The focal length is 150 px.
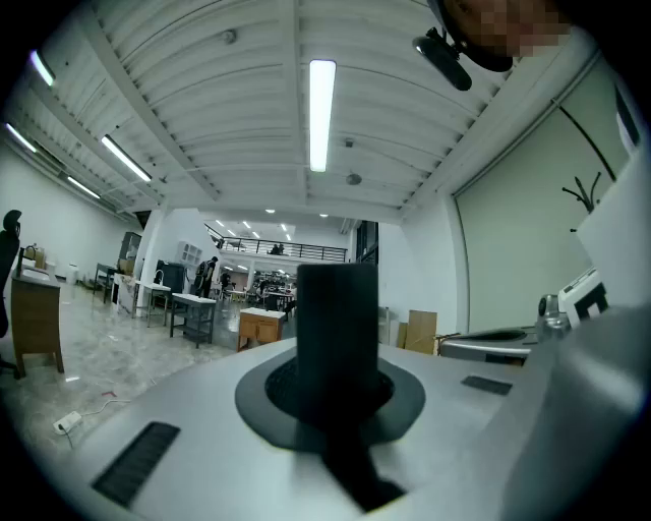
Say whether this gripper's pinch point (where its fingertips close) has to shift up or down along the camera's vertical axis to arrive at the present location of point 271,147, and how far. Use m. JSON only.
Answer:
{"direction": "up", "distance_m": 1.550}

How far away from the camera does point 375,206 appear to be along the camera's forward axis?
286.5 cm

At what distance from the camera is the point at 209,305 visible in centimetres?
221.1

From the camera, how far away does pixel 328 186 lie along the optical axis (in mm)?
2488

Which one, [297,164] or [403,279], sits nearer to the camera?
[297,164]

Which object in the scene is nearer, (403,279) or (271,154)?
(271,154)

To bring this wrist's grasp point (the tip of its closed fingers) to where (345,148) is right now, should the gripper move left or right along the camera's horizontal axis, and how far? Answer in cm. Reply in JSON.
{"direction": "right", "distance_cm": 25.2}

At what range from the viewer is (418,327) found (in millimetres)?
2001

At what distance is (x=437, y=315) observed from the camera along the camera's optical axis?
5.567ft

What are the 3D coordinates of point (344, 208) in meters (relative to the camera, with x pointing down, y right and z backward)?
(-0.986, 0.369, -2.828)

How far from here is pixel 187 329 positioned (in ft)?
6.80

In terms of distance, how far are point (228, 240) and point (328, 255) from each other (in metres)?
4.05

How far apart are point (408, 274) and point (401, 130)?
2208 mm

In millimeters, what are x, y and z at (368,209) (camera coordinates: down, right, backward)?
(-989, 852, -2854)

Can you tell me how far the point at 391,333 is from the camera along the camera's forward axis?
2.50m

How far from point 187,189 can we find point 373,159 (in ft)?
12.08

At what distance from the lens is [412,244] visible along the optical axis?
8.276 feet

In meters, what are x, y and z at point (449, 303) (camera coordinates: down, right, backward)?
(0.535, 1.513, -1.545)

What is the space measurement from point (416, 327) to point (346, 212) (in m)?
2.31

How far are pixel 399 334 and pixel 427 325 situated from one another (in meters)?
0.76

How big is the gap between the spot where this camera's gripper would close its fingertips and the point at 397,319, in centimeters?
313.0

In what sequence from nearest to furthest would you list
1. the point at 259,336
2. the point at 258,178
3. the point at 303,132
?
the point at 303,132
the point at 259,336
the point at 258,178

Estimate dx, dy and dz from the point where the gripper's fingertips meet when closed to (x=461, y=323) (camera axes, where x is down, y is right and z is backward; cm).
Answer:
(67.8, 156.8, -125.4)

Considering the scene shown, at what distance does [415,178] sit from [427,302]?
187.4cm

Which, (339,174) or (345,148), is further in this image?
(339,174)

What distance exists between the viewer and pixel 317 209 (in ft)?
9.13

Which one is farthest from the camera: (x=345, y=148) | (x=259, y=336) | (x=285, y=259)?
(x=285, y=259)
